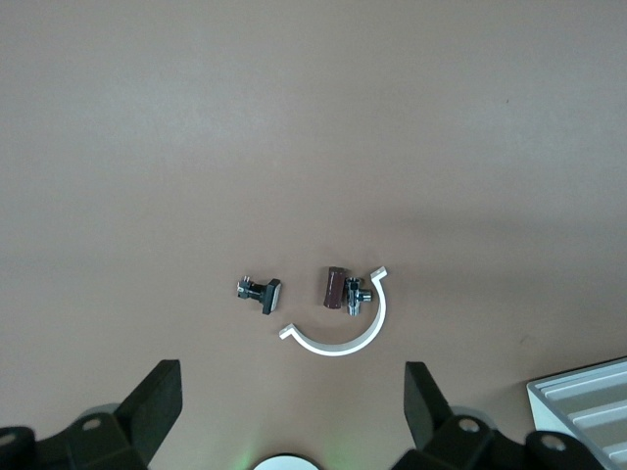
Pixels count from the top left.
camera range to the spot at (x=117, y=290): 61.2 cm.
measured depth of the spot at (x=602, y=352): 63.6 cm.
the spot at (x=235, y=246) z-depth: 59.6 cm.
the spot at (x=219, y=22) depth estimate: 52.9 cm.
